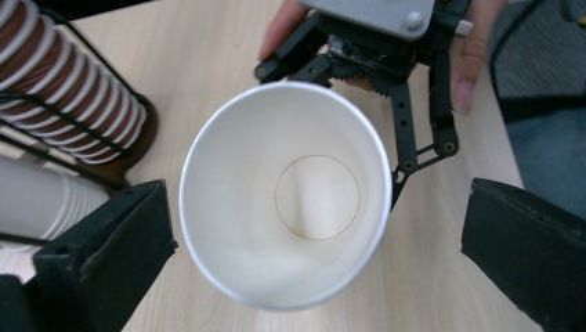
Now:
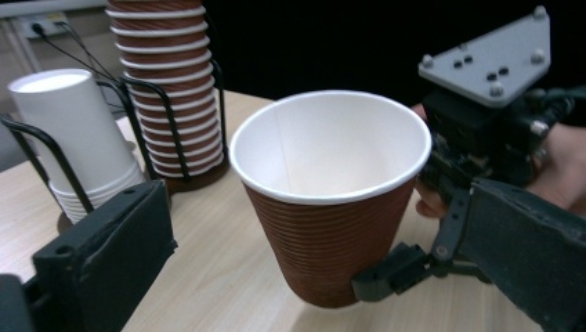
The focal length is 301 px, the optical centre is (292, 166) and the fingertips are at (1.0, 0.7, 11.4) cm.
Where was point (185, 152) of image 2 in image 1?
[104, 133]
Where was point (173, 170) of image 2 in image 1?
[107, 154]
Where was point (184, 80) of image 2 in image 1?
[36, 63]
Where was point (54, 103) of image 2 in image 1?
out of view
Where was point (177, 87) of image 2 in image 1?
[36, 77]
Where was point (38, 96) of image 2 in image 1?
out of view
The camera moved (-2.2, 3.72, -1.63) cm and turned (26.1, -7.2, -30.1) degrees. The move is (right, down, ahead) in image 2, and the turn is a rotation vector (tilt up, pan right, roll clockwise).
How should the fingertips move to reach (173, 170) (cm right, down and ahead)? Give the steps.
In image 1: (107, 154)
Lens distortion: small
Corrected for the turn = (107, 154) rotated by (-26.1, 7.2, 30.1) degrees = (146, 206)
Parallax in y = 206 - 170 = 36 px
Pixels from centre = 206 - 166 = 40 px
Depth = (focal length * move down - pixels from centre * move ahead) / parallax = (301 * 3.72 - 40 * (-1.63)) / 36 = (1119.72 - (-65.2)) / 36 = 1184.92 / 36 = 32.9 cm
Right of the camera = (x - centre x) * depth / focal length = (173 - 292) * 32.9 / 301 = -13.0 cm
Down from the camera = (y - centre y) * depth / focal length = (170 - 166) * 32.9 / 301 = 0.4 cm
Offset = (right, down, depth) - fingertips = (-13.0, 0.4, 32.9) - (1.0, 0.7, 11.4) = (-14.0, -0.3, 21.5) cm
Would closing now pinch that exact spot? no
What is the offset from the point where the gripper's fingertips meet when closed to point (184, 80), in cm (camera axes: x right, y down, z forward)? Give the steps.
In image 1: (36, 63)
Lens distortion: small
Corrected for the turn = (36, 63) rotated by (-26.1, 7.2, 30.1) degrees = (155, 117)
Parallax in y = 117 - 80 = 37 px
Pixels from centre = 117 - 166 = -49 px
Depth = (focal length * move down - pixels from centre * move ahead) / parallax = (301 * 3.72 - (-49) * (-1.63)) / 37 = (1119.72 - 79.87) / 37 = 1039.85 / 37 = 28.1 cm
Right of the camera = (x - centre x) * depth / focal length = (184 - 292) * 28.1 / 301 = -10.1 cm
Down from the camera = (y - centre y) * depth / focal length = (80 - 166) * 28.1 / 301 = -8.0 cm
Offset = (right, down, depth) - fingertips = (-10.1, -8.0, 28.1) - (1.0, 0.7, 11.4) = (-11.1, -8.7, 16.7) cm
Would closing now pinch that exact spot? no
